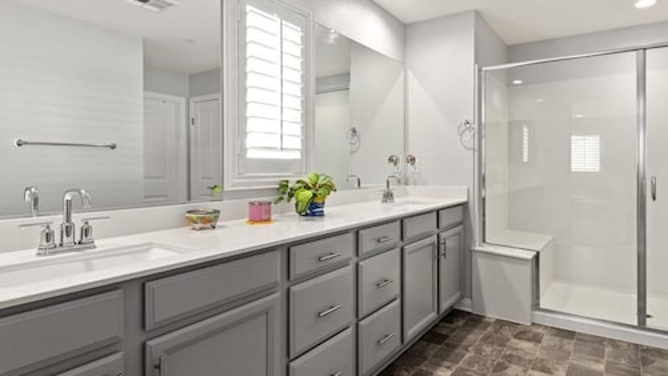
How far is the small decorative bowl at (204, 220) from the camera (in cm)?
173.6
